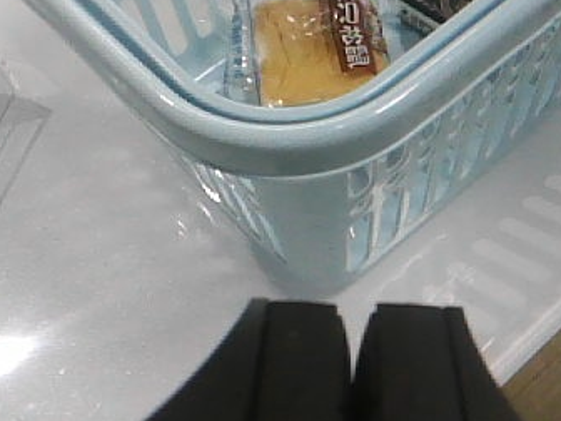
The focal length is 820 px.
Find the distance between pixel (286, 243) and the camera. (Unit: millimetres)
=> 368 mm
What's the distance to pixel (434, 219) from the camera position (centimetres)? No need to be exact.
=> 43 cm
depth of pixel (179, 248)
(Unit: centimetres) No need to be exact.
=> 45 cm
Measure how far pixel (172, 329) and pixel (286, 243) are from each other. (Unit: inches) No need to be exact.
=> 4 in
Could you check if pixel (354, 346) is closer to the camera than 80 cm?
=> yes
